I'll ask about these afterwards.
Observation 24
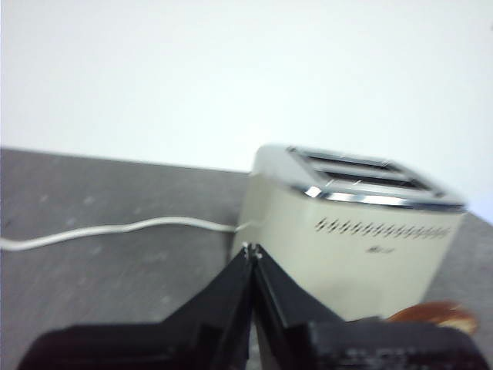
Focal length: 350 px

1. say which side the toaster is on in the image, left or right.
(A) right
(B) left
(A)
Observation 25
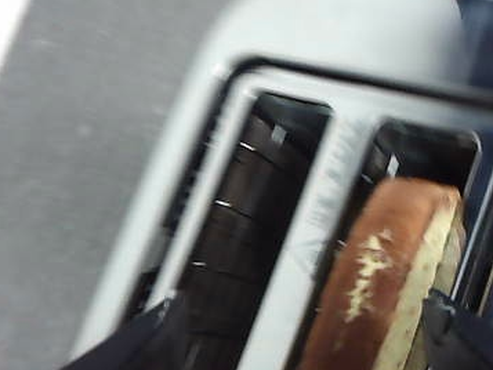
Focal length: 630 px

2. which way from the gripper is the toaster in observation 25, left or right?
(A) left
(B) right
(B)
